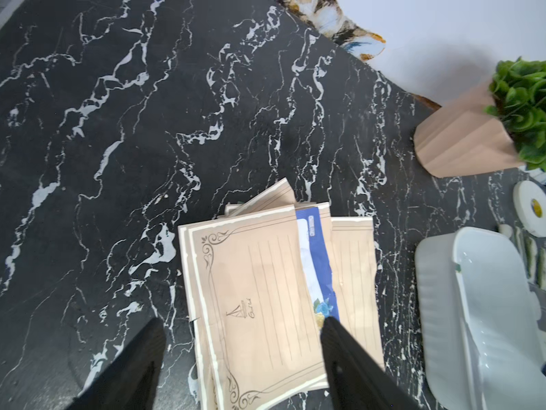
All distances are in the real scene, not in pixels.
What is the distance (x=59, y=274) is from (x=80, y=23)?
26.5cm

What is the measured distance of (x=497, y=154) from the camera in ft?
1.19

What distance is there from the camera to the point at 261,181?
1.001 feet

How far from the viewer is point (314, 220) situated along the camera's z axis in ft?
0.96

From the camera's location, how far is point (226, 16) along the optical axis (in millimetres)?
330

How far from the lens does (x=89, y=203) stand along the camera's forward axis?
0.21 metres

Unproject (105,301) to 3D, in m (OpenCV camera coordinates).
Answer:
(-0.162, 0.088, 0.204)

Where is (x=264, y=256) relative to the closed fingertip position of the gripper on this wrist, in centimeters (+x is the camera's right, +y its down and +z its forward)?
(0.1, 0.6, 16.7)

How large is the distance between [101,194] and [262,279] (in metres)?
0.19

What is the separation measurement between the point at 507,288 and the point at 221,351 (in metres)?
0.44

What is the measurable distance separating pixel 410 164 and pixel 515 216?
31.2 cm

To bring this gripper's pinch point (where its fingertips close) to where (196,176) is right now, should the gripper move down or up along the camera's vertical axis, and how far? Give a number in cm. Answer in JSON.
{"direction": "up", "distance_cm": 8.1}

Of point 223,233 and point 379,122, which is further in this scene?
point 379,122

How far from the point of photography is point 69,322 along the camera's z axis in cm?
18.8

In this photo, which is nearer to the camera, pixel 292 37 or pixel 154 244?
pixel 154 244

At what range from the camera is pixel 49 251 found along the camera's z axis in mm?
190

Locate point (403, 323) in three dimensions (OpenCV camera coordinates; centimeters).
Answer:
(18.6, 16.1, 36.3)

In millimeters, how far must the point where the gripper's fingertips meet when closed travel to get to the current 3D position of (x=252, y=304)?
165

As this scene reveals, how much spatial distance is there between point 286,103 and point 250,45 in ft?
0.32

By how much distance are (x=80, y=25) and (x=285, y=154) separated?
0.29 metres

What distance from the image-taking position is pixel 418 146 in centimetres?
44.6

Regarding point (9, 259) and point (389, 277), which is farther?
point (389, 277)

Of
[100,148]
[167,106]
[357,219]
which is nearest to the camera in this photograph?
[100,148]

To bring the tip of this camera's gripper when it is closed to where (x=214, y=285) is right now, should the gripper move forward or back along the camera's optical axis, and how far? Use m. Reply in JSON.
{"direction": "forward", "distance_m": 0.140}

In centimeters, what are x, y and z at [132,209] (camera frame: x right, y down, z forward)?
(-15.1, 0.5, 22.9)

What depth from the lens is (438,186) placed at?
1.541ft

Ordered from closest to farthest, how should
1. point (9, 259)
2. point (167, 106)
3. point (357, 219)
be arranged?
point (9, 259) → point (167, 106) → point (357, 219)
